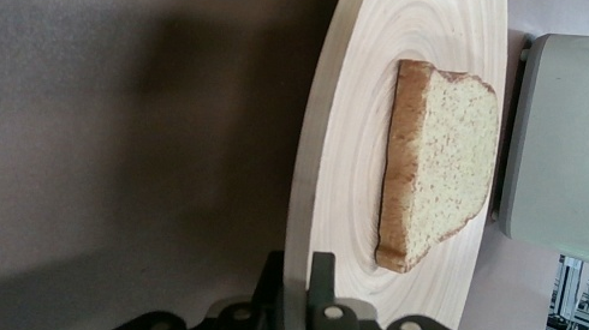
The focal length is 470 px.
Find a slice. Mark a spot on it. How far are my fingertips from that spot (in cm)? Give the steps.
Where the fingertips would meet: at (299, 297), depth ≈ 16.4 cm
Slice: at (446, 115), depth ≈ 26.9 cm
Forward = object depth - fingertip depth = 26.9 - 16.4 = 10.5 cm
Right of the fingertips ≈ 7.8 cm
Down from the fingertips ≈ -6.6 cm
Distance = sqrt(forward^2 + right^2 + down^2) = sqrt(10.5^2 + 7.8^2 + (-6.6)^2) = 14.7 cm
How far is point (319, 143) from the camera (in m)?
0.138
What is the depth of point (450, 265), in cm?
35.5
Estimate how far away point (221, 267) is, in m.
0.201
